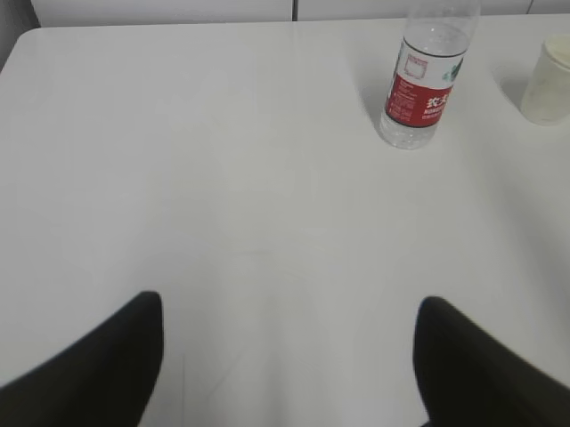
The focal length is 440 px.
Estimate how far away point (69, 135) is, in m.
0.491
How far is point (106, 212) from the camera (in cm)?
42.3
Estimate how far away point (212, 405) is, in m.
0.313
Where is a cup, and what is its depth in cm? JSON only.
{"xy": [547, 81], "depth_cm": 49.3}
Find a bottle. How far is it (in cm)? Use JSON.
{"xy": [424, 84], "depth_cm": 42.2}
